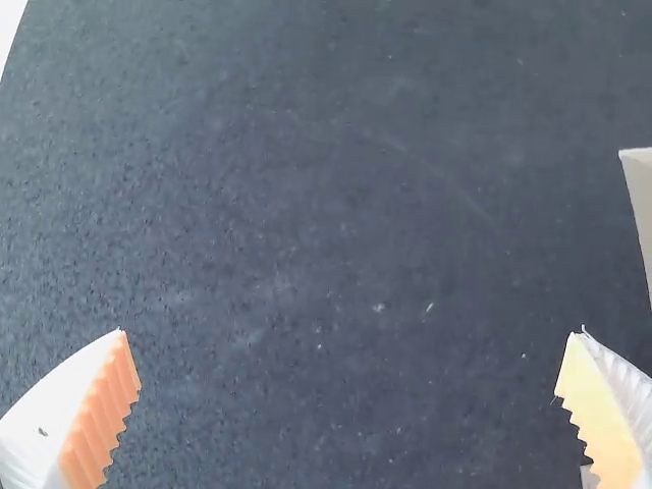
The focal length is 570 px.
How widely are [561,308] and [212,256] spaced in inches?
7.54

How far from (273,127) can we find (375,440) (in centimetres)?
18.7

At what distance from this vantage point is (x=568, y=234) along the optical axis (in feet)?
0.965

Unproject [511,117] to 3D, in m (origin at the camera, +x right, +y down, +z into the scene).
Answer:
(0.097, -0.083, 0.320)

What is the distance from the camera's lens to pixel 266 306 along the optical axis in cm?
29.1

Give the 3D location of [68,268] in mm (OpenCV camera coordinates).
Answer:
(-173, 8, 304)

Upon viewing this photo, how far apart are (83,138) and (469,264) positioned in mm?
263

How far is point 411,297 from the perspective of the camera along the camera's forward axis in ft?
0.944

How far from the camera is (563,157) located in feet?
1.017

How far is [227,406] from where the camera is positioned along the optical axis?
274mm

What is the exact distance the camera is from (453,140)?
317 mm

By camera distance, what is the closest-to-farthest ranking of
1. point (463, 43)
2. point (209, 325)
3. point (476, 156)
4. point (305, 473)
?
point (305, 473)
point (209, 325)
point (476, 156)
point (463, 43)

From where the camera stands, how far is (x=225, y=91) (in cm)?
33.8

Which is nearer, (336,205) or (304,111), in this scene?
(336,205)

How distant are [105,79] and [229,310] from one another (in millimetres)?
202

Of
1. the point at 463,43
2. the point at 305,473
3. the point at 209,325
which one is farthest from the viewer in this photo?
the point at 463,43

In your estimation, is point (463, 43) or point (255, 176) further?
point (463, 43)

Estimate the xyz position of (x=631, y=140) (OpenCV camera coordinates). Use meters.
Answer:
(0.179, -0.073, 0.312)

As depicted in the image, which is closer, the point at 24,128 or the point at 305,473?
the point at 305,473

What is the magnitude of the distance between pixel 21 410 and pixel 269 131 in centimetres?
25.7

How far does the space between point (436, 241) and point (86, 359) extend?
0.709 ft

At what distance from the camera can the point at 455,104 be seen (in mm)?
325

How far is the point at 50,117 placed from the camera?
34.6 centimetres
